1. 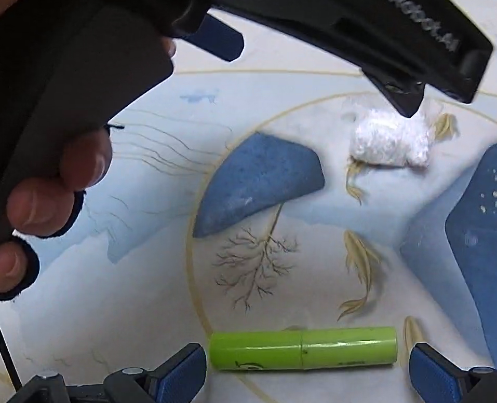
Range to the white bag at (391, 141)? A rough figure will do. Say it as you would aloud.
Twenty-two centimetres.
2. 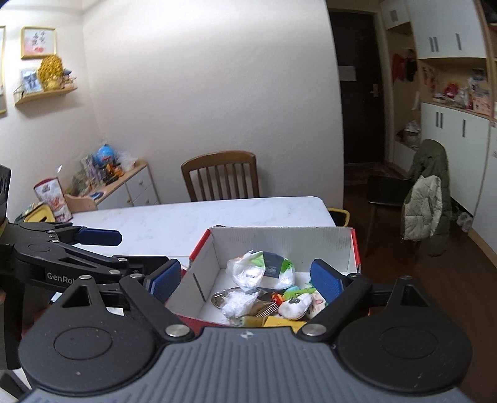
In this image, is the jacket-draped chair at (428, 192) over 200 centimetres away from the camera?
No.
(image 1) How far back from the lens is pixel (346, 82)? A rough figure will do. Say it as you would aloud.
Thirty centimetres.
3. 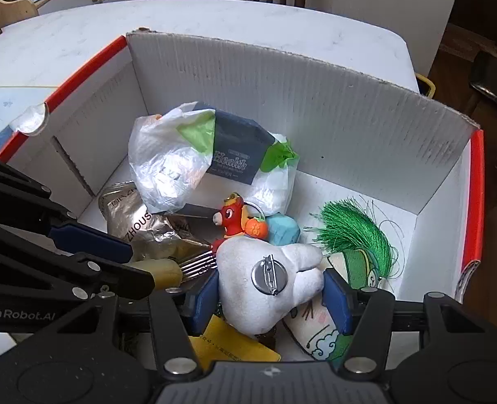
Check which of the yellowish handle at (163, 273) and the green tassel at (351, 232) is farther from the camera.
The green tassel.
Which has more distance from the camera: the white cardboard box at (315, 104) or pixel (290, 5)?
Pixel (290, 5).
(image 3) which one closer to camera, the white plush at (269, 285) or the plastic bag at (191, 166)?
The white plush.
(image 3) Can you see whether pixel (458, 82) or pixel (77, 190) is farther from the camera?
Pixel (458, 82).
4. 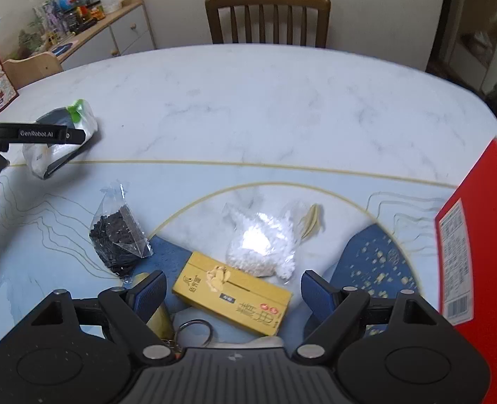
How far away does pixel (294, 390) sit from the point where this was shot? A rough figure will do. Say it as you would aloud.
Four centimetres.
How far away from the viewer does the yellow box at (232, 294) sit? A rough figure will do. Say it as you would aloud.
Fifteen centimetres.
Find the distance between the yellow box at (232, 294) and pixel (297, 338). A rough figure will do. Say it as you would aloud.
Six centimetres.
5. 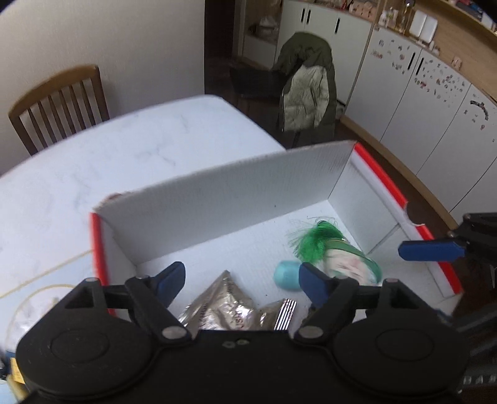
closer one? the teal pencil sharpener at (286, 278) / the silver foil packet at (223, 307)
The silver foil packet.
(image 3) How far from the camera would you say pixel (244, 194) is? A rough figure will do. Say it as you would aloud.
Twenty-two centimetres.
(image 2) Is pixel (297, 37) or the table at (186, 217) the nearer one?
The table at (186, 217).
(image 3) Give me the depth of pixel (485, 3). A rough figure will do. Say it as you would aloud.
One hundred fifty-seven centimetres.
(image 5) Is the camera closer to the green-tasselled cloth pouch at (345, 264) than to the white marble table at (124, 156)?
Yes.
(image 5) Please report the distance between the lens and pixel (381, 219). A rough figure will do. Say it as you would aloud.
Twenty-three centimetres.
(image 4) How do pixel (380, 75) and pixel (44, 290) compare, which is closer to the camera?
Pixel (44, 290).
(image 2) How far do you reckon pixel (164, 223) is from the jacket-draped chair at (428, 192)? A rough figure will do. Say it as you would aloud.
One hundred twenty-eight centimetres.
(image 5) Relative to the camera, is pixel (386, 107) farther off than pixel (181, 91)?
Yes.
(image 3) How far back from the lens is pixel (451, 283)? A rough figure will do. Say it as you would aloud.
Twelve centimetres.
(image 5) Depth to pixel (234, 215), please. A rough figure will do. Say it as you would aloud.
Twenty-six centimetres.
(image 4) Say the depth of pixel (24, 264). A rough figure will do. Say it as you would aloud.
Twenty centimetres.
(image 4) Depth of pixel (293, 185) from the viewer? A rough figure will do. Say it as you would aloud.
Twenty-four centimetres.
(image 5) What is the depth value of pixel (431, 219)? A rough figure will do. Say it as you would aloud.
One hundred twenty-eight centimetres.
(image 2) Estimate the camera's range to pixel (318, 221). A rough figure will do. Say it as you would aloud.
Sixty-one centimetres.
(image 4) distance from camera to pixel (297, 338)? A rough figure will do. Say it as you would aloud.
Sixteen centimetres.
